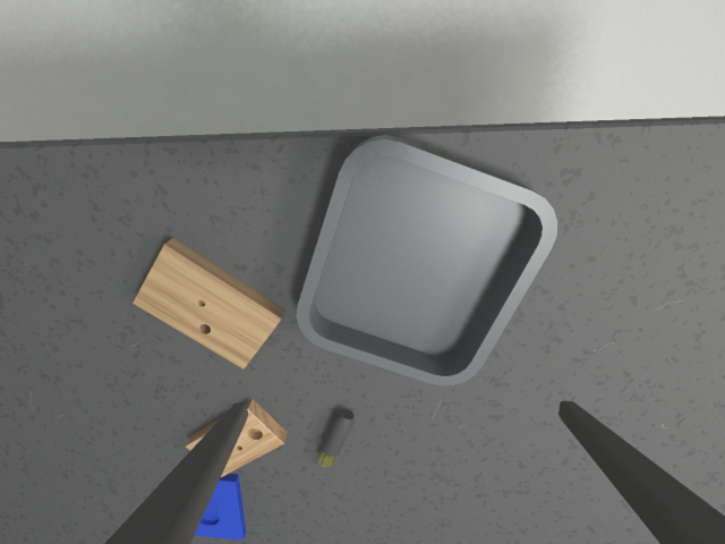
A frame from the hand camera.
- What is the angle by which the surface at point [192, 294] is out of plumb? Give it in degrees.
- Around 90 degrees
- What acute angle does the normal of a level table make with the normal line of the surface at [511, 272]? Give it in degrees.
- Around 89 degrees
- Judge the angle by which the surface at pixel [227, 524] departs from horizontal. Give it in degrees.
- Around 0 degrees
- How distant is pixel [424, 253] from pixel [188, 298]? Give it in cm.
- Around 15.9 cm
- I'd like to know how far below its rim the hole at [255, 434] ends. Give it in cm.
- Around 0.8 cm
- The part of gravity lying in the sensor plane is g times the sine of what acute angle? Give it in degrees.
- Around 24 degrees
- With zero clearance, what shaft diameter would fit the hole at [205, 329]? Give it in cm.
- Around 0.8 cm
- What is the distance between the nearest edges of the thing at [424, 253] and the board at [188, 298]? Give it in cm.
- Around 1.5 cm
